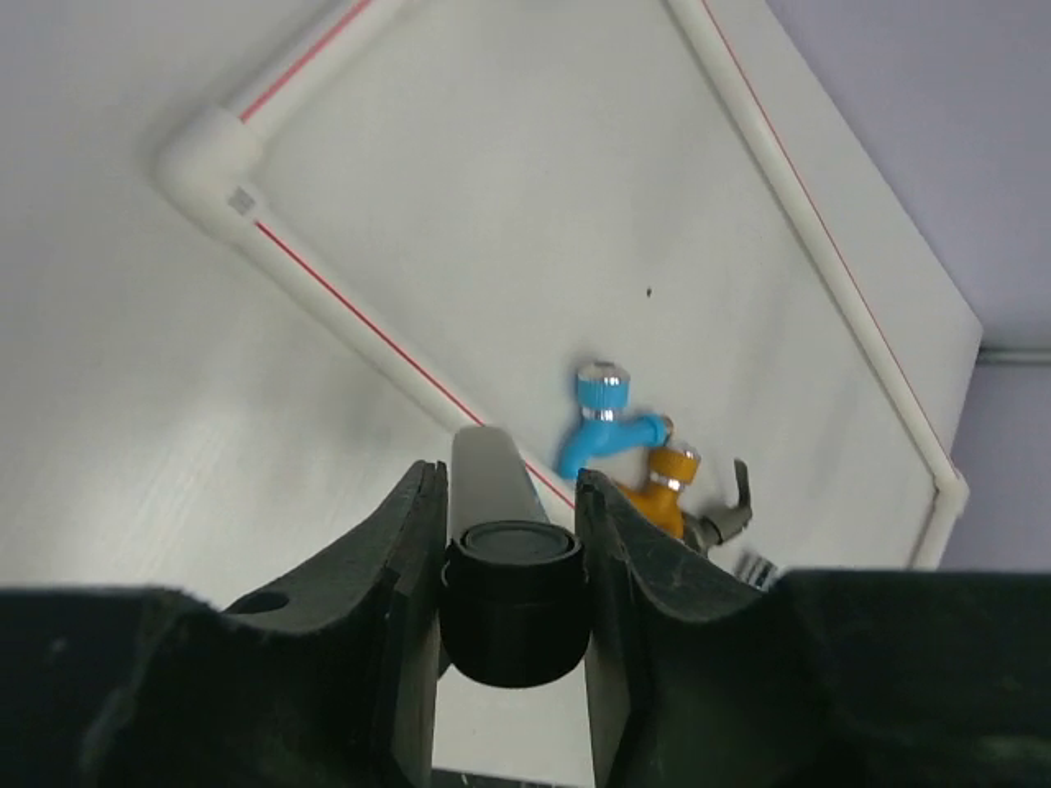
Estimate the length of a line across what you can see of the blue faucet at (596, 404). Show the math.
True size ≈ 7.1 cm
Edges: (581, 366), (615, 451)
Size in pixels = √((615 - 581)² + (451 - 366)²) = 92 px
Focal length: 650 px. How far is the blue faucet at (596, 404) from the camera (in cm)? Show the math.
Distance = focal length × true size / size in pixels = 650 × 7.1 / 92 = 50.2 cm
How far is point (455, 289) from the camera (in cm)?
42.5
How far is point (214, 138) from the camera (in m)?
0.311
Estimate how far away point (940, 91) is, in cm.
61.3
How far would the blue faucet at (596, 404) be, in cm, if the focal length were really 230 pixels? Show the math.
Distance = focal length × true size / size in pixels = 230 × 7.1 / 92 = 17.8 cm
